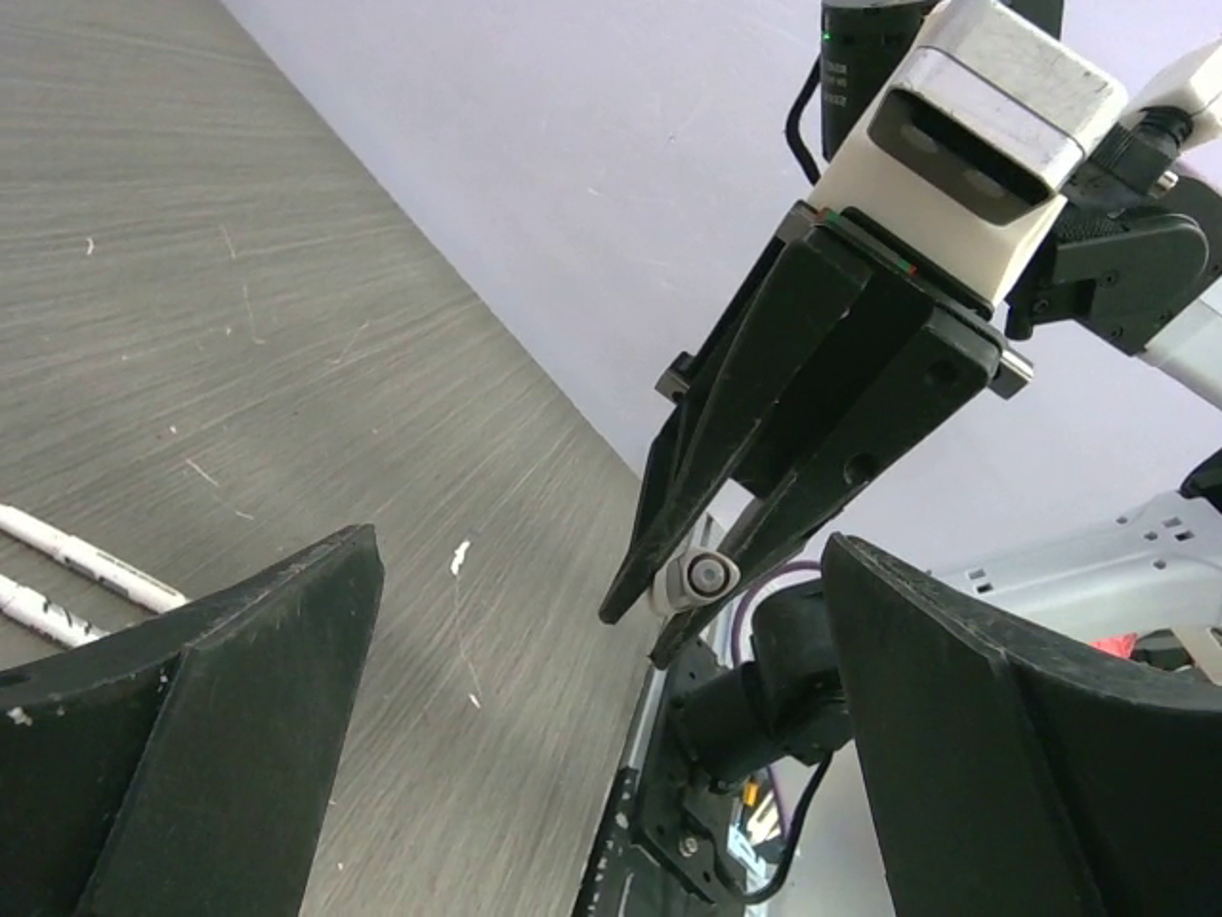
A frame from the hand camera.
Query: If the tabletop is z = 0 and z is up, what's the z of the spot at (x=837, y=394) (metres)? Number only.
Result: 0.247
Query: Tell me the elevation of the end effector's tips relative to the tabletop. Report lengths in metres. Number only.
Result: 0.204
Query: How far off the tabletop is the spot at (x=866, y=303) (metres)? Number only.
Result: 0.268
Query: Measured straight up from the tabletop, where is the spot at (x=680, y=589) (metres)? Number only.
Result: 0.187
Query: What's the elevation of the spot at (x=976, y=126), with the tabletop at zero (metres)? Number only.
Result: 0.307
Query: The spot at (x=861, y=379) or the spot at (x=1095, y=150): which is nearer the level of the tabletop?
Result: spot at (x=861, y=379)
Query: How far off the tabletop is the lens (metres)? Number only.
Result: 0.275
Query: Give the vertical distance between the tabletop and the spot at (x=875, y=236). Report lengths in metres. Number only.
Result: 0.280
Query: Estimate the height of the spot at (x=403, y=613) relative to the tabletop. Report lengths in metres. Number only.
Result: 0.000
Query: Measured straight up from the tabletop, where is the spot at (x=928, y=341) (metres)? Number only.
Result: 0.274
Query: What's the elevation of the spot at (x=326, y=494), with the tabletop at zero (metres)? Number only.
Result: 0.000
